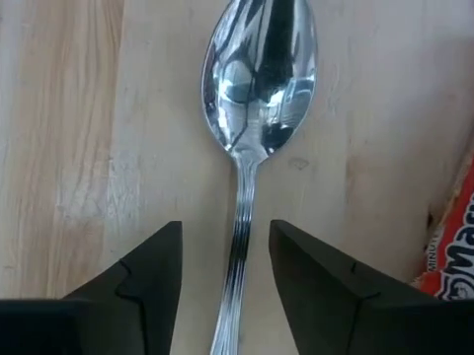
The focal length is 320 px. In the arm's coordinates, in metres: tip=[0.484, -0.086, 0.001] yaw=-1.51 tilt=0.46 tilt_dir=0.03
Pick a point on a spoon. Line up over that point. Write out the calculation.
Spoon: pixel (260, 62)
Going straight down, the gripper lands at: (229, 235)
Offset right in the image ≈ 0.008 m
Offset up in the image ≈ 0.056 m
Image right, in the arm's axes = (cos(yaw), sin(yaw)) = (cos(-1.51), sin(-1.51)) = (0.061, -0.998)
Image up, in the arm's axes = (-sin(yaw), cos(yaw)) = (0.998, 0.061)
Move = offset right * image right + offset up * image up = 0.008 * (0.061, -0.998) + 0.056 * (0.998, 0.061) = (0.056, -0.005) m
Goal = tip + move = (0.484, -0.086) + (0.056, -0.005) = (0.540, -0.091) m
Distance to move = sqrt(0.056^2 + (-0.005)^2) = 0.056 m
Lined up before moving (within 0.02 m)? 0.056 >= 0.02, so no
